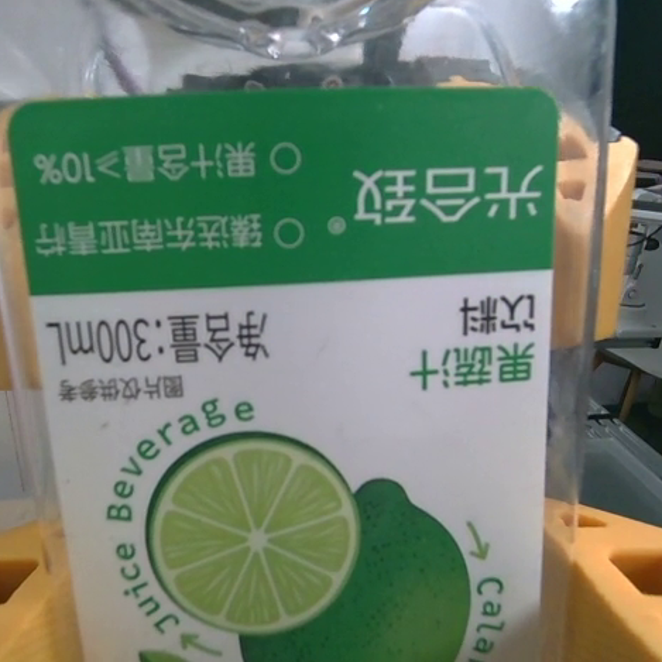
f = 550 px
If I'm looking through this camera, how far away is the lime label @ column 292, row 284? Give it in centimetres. 5.1 cm
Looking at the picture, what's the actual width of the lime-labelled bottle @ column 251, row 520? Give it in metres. 0.022 m
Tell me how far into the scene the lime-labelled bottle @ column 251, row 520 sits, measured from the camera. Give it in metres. 0.056 m
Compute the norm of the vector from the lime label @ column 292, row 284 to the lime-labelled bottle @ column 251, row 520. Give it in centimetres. 2.4 cm
